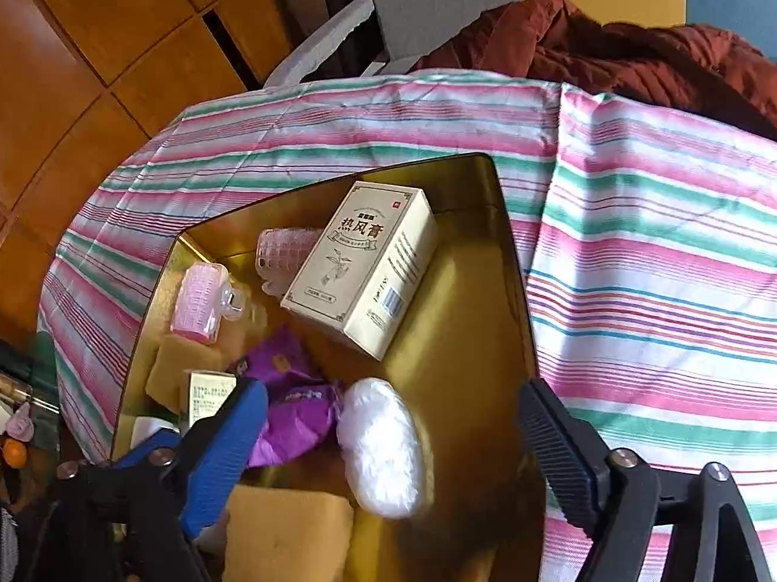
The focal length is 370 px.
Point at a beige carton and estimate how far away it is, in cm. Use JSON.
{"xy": [355, 286], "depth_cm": 19.6}
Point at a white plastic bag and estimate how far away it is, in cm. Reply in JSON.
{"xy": [378, 437], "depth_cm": 16.3}
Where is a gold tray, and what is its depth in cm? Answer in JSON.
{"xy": [454, 568], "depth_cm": 15.0}
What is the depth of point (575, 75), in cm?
35.0
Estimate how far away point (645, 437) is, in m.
0.15
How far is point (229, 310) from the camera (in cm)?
27.4
